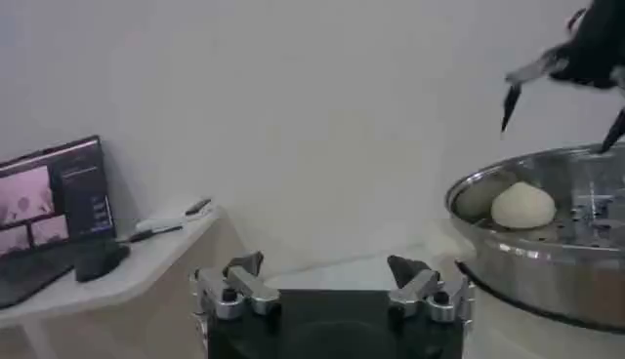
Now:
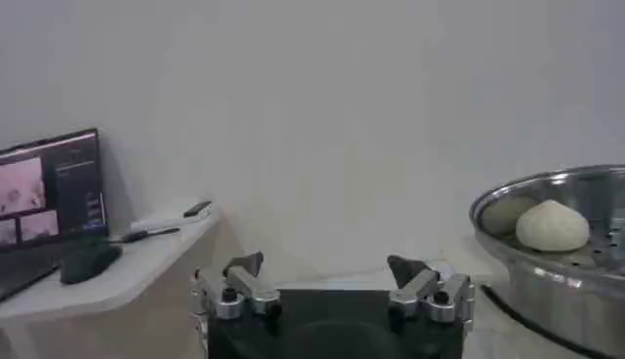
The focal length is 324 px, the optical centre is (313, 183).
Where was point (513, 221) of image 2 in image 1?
[487, 204]
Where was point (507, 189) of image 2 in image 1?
[479, 175]
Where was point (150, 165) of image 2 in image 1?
[151, 167]
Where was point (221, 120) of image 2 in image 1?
[215, 121]
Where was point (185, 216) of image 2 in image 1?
[187, 214]
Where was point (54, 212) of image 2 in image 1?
[63, 216]
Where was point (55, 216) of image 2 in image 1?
[64, 220]
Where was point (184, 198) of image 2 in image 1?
[185, 197]
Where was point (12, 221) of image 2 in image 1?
[23, 228]
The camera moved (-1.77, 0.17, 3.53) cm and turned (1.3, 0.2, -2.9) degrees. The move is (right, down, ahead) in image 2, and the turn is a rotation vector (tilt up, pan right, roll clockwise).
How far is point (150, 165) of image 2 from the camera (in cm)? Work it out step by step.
In image 1: (151, 167)
Lens distortion: small
Corrected for the turn = (151, 167) rotated by (-1.3, -0.2, 2.9) degrees = (151, 166)
Parallax in x = 151 - 150 = 1 px, too small to triangulate
Estimated depth: about 75.8 cm
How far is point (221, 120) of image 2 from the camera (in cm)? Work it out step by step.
In image 1: (215, 121)
Lens distortion: small
Corrected for the turn = (215, 121) rotated by (-1.3, -0.2, 2.9) degrees = (217, 124)
Parallax in x = 217 - 221 = -4 px, too small to triangulate
Estimated depth: about 71.3 cm
